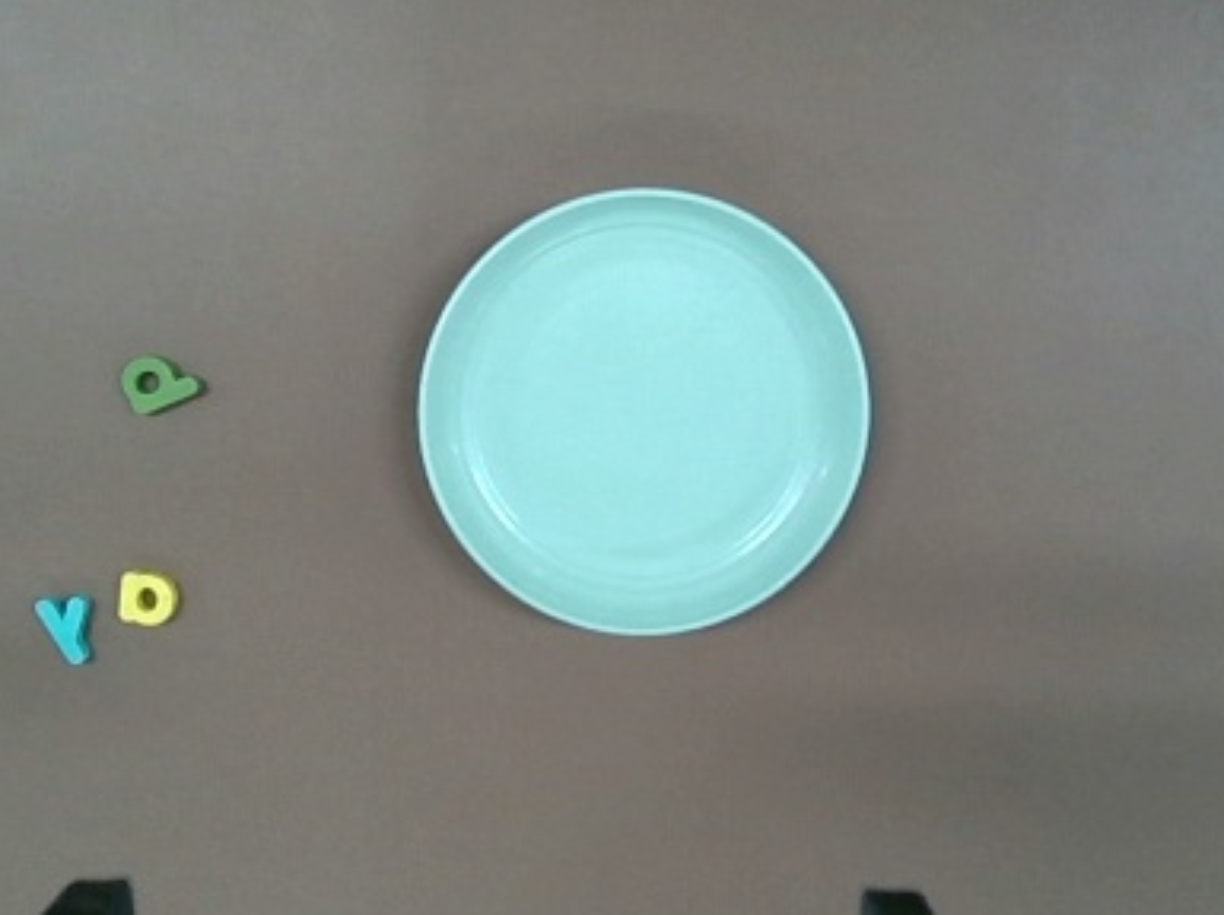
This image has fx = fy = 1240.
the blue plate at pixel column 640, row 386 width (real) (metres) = 0.20
